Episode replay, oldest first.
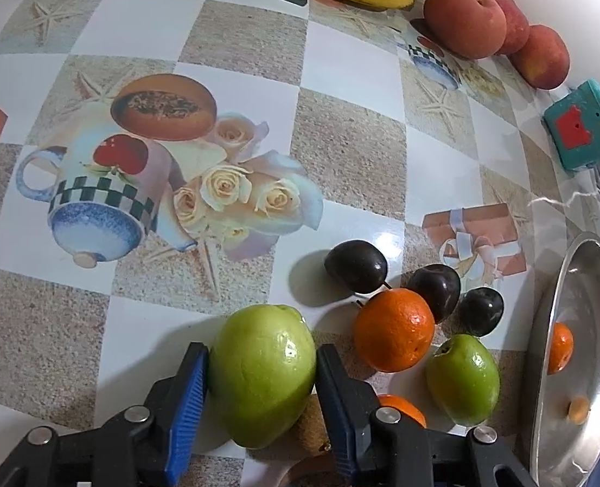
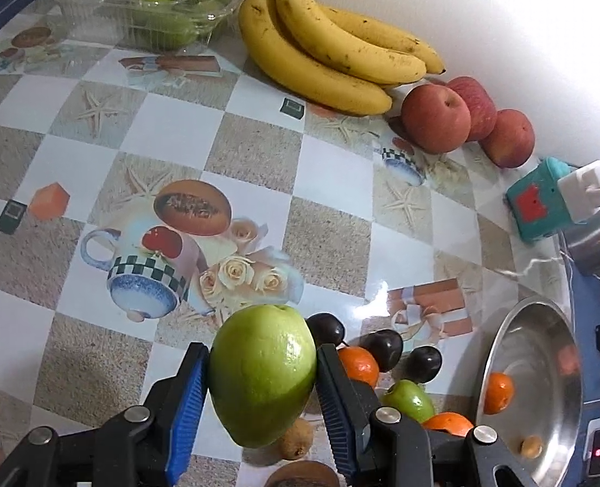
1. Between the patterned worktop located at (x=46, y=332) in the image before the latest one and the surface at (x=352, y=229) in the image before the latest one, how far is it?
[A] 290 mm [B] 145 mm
B
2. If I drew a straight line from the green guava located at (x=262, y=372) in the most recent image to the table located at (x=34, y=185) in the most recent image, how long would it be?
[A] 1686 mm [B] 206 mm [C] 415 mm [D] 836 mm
B
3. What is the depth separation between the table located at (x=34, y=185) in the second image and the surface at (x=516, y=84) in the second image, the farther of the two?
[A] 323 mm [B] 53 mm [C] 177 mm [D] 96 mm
C
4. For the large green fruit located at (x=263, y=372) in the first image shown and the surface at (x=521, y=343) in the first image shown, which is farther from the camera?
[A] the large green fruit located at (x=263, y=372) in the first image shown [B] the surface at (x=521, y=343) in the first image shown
B
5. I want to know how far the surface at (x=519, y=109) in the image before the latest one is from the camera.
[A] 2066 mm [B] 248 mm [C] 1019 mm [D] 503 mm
B
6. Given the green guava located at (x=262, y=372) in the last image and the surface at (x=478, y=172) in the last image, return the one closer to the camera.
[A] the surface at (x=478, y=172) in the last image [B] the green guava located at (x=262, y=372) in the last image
B
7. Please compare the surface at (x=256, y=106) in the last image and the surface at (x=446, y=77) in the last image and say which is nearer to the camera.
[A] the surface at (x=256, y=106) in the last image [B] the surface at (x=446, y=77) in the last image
A
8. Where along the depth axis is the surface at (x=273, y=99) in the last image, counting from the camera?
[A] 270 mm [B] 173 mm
A
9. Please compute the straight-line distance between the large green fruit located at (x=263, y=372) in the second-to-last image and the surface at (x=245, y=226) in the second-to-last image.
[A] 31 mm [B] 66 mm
B
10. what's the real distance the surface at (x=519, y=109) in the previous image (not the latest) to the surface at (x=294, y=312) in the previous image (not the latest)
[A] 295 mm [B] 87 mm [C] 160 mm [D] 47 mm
A
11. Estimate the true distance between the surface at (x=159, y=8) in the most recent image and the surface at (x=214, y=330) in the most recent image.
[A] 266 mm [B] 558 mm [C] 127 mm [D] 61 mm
A
